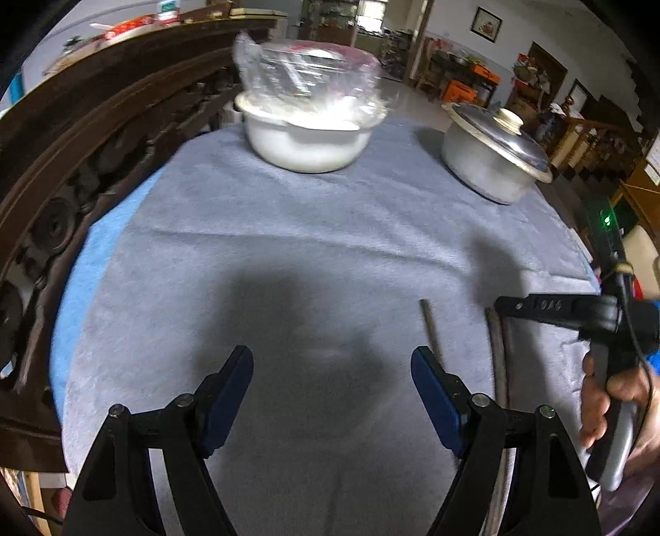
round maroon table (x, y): Not in view
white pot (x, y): (305, 144)
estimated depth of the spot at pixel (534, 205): 15.2 inches
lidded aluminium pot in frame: True
